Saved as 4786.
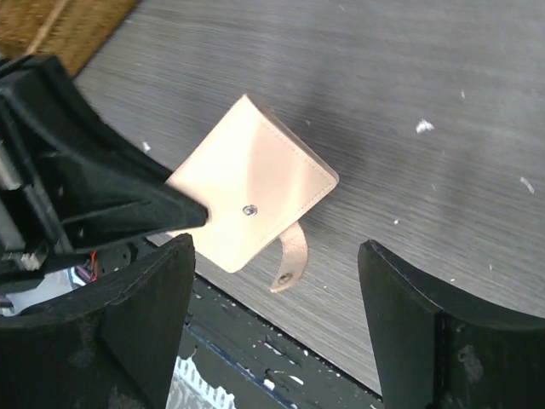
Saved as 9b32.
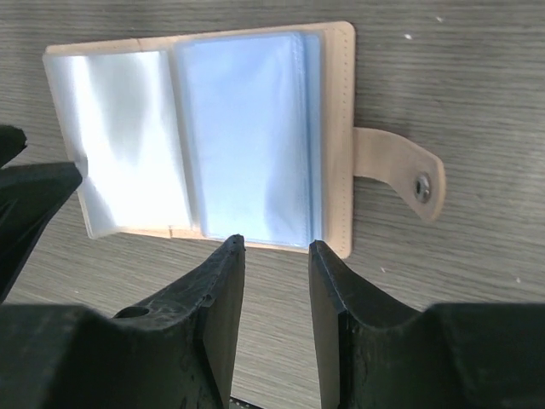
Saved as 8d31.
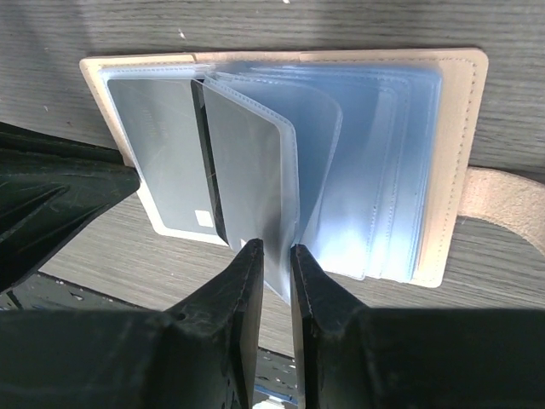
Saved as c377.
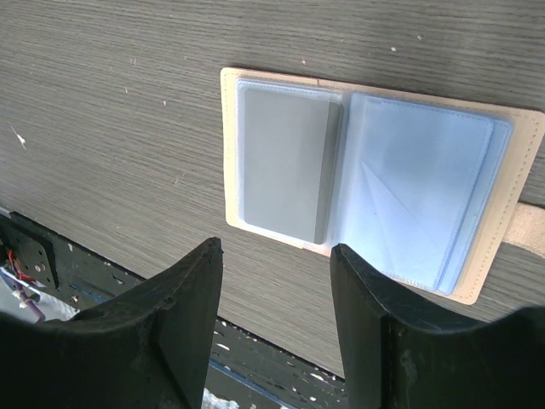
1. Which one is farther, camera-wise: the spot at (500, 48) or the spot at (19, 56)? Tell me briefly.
It would be the spot at (19, 56).
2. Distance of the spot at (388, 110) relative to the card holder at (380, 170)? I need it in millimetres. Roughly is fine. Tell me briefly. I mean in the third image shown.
I'd say 25 mm.
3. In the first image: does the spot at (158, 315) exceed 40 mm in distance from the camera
Yes
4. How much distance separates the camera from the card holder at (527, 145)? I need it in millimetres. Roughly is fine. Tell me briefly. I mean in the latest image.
153 mm from the camera.
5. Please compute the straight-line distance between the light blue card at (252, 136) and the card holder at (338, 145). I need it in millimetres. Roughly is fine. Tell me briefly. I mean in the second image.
Around 40 mm, point to point.
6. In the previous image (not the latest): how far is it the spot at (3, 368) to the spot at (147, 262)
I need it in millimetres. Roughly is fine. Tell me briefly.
The distance is about 238 mm.
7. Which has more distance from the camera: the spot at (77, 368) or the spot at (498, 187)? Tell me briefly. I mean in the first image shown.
Probably the spot at (498, 187).
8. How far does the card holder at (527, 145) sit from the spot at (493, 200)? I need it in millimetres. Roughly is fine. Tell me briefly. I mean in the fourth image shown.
approx 28 mm
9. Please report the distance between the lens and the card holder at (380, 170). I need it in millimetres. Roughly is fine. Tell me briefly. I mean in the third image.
About 142 mm from the camera.
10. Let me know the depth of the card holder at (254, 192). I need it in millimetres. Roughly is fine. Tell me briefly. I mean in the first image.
It's roughly 222 mm from the lens.
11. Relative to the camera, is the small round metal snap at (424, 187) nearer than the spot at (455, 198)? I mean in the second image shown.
Yes
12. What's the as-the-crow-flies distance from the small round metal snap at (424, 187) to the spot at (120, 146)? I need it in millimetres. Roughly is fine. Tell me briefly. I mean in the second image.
Somewhere around 152 mm.
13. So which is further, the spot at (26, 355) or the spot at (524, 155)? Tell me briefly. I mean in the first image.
I'd go with the spot at (524, 155).
